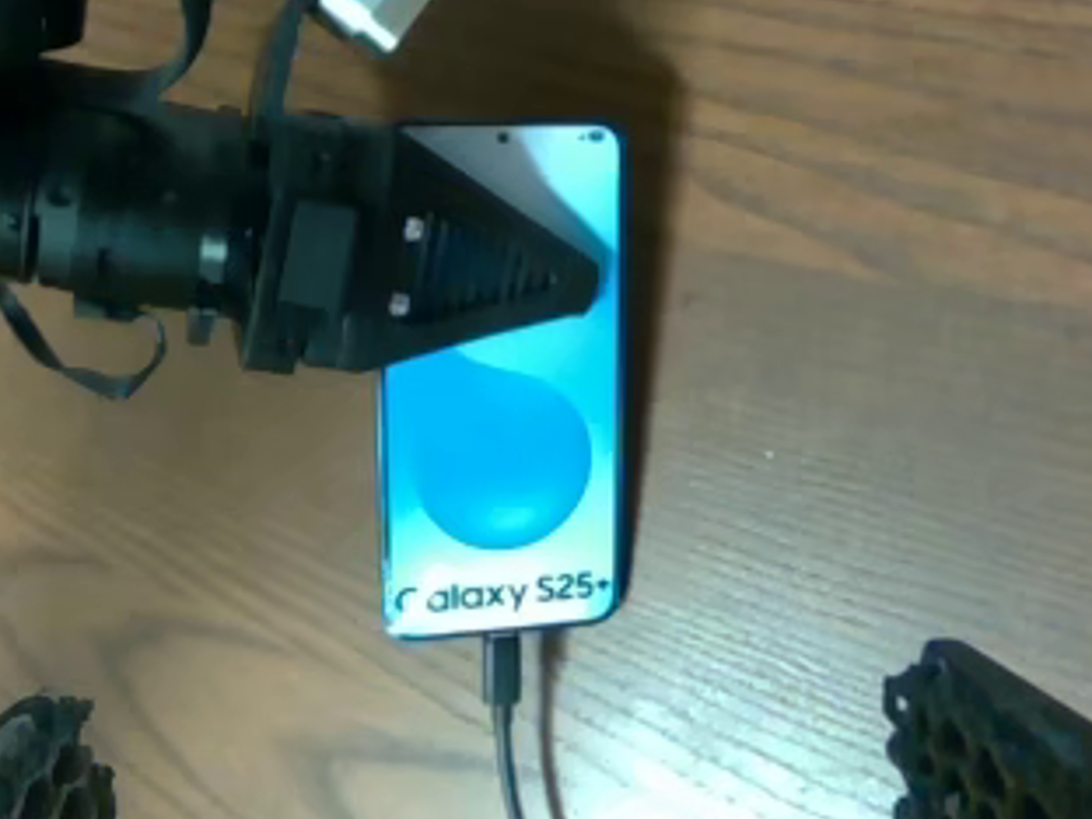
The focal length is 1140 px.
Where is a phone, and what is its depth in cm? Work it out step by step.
Location: (502, 407)
Opposite edges: (383, 381), (621, 381)
Apparent span = 621 - 383 = 238 px
Actual span ≈ 7.4 cm
Depth = focal length · actual span / apparent span = 1140 · 7.4 / 238 = 35.4 cm
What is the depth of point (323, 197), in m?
0.28
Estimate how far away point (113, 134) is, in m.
0.29
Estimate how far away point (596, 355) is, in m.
0.35
